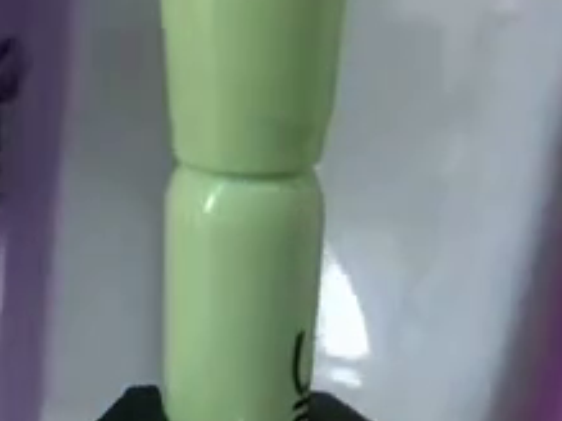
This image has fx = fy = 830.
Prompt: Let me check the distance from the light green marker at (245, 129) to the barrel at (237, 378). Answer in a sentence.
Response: The distance from the light green marker at (245, 129) to the barrel at (237, 378) is 2.6 cm.

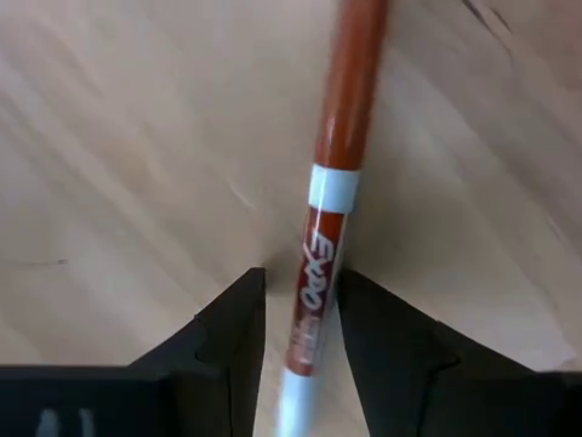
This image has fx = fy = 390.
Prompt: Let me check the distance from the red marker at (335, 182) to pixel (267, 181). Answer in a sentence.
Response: The distance from the red marker at (335, 182) to pixel (267, 181) is 1.9 cm.

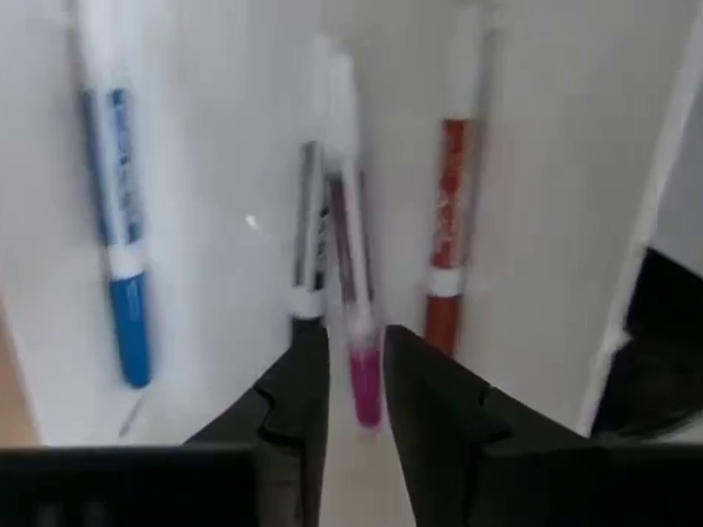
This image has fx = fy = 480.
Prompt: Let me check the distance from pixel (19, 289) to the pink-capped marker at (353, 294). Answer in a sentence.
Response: The distance from pixel (19, 289) to the pink-capped marker at (353, 294) is 12.4 cm.

